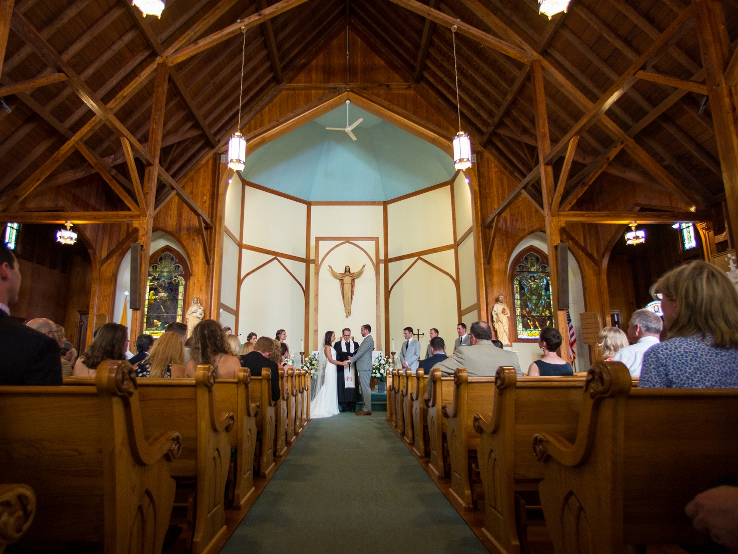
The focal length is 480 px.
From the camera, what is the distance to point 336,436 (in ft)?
17.9

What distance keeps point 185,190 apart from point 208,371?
8783mm

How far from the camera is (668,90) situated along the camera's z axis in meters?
6.81

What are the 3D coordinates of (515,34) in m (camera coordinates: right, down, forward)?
(2.15, -3.56, 7.43)

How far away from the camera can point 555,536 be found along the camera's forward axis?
5.16ft

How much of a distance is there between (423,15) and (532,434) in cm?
769

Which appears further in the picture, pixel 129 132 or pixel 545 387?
pixel 129 132

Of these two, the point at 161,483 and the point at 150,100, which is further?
the point at 150,100

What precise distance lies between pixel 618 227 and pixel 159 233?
9488mm

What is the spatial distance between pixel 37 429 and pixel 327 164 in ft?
39.3

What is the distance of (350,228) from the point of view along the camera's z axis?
12912 millimetres

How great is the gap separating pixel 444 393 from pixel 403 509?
1127 mm

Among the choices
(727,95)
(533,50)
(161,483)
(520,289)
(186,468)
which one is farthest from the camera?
(520,289)

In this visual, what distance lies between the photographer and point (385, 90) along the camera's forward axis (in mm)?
10833

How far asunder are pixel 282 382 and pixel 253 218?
803 cm

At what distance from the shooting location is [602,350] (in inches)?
126

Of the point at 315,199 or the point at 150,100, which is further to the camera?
the point at 315,199

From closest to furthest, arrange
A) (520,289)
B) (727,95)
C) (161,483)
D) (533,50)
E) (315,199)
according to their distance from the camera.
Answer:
(161,483) → (727,95) → (533,50) → (520,289) → (315,199)

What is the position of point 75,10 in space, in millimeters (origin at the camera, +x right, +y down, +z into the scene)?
(-3559, -3210, 5782)

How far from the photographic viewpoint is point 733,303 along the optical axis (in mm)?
1519

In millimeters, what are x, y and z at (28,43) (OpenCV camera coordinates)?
(-3996, -2722, 5553)

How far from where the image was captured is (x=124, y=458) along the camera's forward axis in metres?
1.27

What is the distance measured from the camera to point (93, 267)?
9.64 meters
